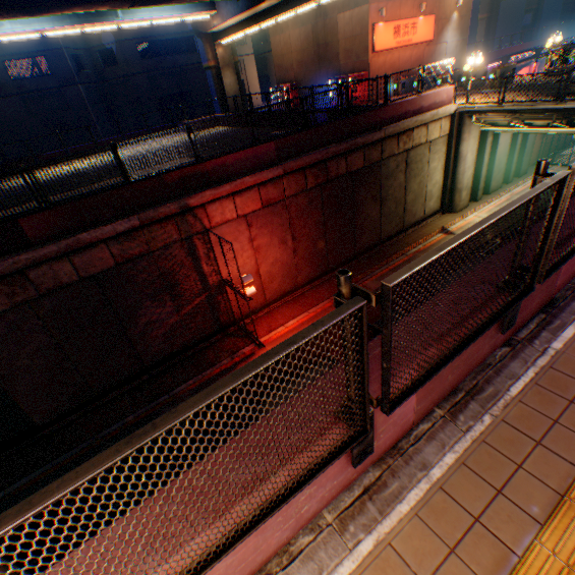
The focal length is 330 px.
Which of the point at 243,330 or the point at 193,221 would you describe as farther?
the point at 243,330

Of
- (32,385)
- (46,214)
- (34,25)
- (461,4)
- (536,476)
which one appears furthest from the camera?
(461,4)

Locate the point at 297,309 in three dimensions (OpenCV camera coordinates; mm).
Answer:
(460, 1082, 15562)

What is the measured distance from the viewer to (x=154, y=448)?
1141 cm

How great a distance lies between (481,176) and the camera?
21548 mm

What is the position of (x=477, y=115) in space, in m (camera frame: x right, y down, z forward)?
(10.18, -9.22, 17.91)

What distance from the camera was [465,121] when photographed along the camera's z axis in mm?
18547

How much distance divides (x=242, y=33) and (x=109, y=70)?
1893 centimetres

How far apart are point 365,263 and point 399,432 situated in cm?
1540

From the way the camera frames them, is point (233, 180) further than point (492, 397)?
Yes

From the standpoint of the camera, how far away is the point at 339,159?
15109 mm

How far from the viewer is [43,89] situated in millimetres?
32009

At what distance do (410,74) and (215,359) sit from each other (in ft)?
87.5

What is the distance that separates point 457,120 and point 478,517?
2111cm

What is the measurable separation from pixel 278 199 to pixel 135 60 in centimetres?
3421

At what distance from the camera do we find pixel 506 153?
22303mm

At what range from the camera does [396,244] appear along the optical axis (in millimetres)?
19260

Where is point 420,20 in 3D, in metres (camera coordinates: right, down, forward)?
(9.97, -20.01, 25.09)

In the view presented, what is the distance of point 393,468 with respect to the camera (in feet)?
10.2

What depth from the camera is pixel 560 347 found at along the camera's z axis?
13.3ft

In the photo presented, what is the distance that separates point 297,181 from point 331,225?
3168 millimetres

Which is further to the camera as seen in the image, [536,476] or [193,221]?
[193,221]

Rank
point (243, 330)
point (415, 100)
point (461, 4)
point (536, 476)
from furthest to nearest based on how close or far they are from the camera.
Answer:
point (461, 4) → point (415, 100) → point (243, 330) → point (536, 476)
